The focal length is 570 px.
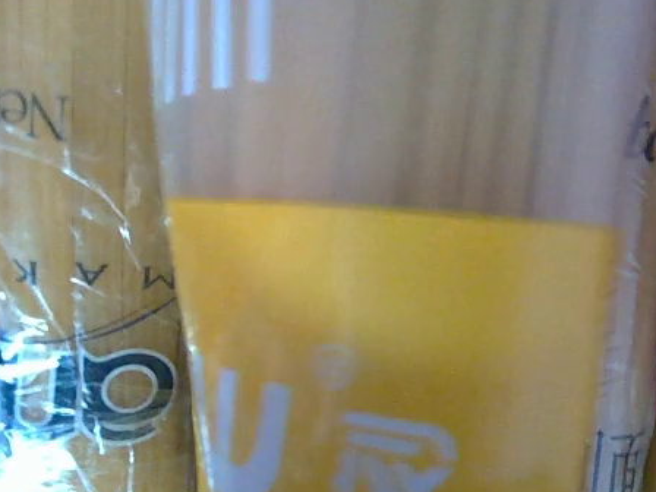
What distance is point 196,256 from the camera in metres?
0.062

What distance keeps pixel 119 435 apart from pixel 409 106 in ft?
0.240

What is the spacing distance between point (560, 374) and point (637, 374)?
0.146ft

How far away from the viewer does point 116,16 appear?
3.51 inches

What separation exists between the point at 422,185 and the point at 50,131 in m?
0.058

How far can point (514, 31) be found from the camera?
64 millimetres

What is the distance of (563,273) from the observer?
5.3 centimetres

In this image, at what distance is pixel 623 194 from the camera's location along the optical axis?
86 mm

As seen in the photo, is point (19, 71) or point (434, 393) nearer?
point (434, 393)

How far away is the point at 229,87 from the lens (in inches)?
2.62

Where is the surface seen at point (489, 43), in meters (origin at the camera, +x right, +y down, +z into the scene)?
(0.018, -0.022, 0.064)

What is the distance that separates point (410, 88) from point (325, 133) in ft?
0.034

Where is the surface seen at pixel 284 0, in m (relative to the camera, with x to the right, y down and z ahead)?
(-0.005, -0.026, 0.063)

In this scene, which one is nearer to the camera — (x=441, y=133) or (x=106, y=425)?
(x=441, y=133)

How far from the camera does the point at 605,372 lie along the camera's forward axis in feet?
0.289

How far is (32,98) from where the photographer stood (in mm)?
87

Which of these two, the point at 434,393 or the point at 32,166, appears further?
the point at 32,166

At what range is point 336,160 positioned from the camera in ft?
0.209

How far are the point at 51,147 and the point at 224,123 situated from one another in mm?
36

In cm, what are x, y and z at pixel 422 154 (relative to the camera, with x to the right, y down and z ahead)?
(1.1, -1.0, 6.4)
